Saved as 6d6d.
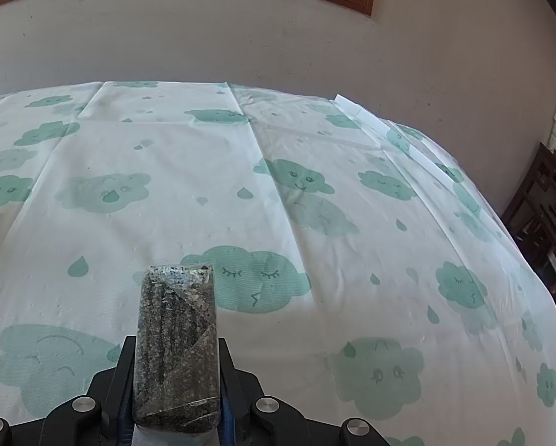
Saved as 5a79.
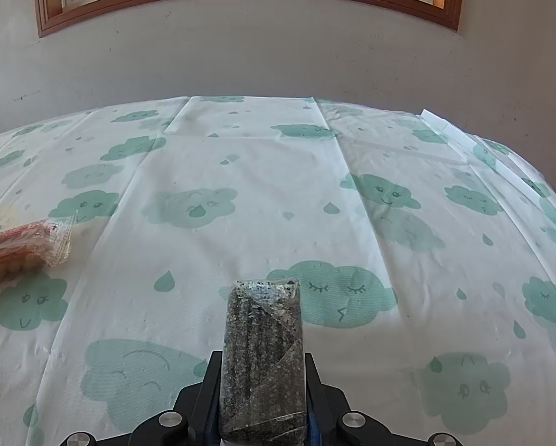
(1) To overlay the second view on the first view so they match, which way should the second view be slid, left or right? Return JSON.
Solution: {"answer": "left"}
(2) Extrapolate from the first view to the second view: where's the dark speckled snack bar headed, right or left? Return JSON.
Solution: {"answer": "right"}
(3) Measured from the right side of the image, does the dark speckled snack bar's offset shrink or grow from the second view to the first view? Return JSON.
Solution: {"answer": "grow"}
